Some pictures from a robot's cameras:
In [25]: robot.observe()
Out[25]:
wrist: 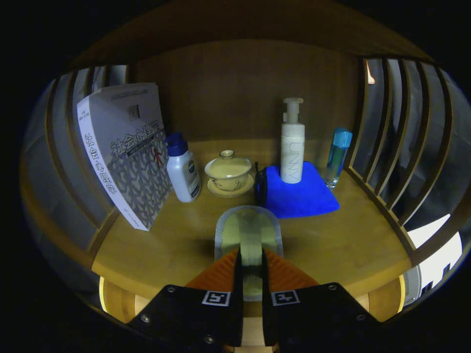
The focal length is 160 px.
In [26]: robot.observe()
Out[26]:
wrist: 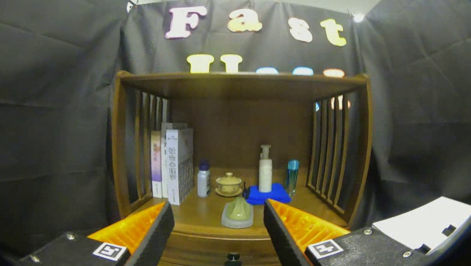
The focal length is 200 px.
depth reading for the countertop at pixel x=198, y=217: 45.7 centimetres
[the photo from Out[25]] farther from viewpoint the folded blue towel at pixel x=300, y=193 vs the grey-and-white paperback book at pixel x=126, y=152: the folded blue towel
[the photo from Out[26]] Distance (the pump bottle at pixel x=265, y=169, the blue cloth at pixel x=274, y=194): 9.8 centimetres
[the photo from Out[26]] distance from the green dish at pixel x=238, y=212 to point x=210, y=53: 111.0 centimetres
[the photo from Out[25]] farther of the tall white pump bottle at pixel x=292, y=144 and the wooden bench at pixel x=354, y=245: the tall white pump bottle
